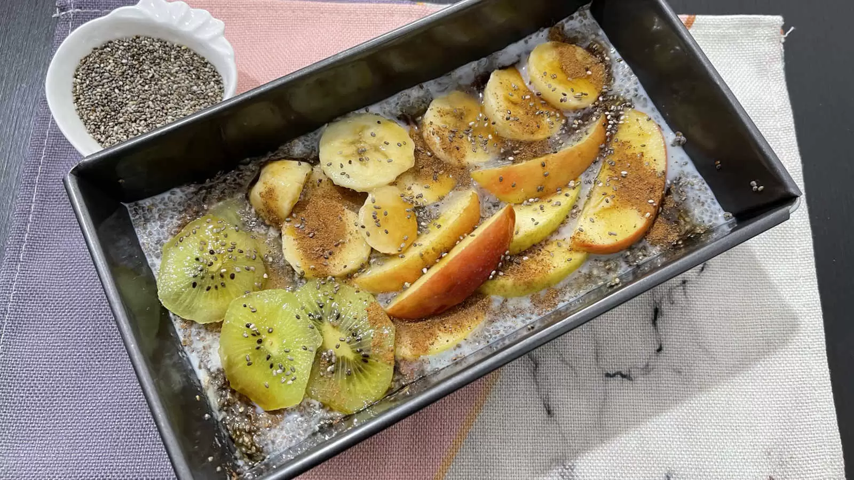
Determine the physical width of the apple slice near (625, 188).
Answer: I'd put it at 0.026 meters.
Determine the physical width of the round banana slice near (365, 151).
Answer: I'd put it at 0.036 meters.
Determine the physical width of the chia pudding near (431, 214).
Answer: I'd put it at 0.102 meters.
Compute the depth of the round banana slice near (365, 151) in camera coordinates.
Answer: Approximately 0.300 meters.
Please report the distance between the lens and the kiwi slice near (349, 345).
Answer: Roughly 0.281 meters from the viewpoint.
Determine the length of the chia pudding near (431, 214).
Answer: 0.203 meters, roughly.
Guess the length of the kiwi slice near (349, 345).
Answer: 0.047 meters or so.
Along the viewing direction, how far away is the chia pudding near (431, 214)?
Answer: I'd estimate 0.305 meters.
